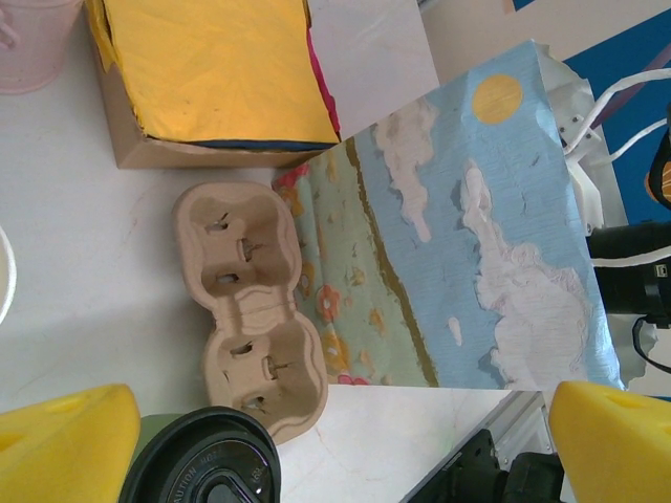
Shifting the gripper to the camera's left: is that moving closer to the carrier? yes
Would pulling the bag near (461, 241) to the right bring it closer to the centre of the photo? no
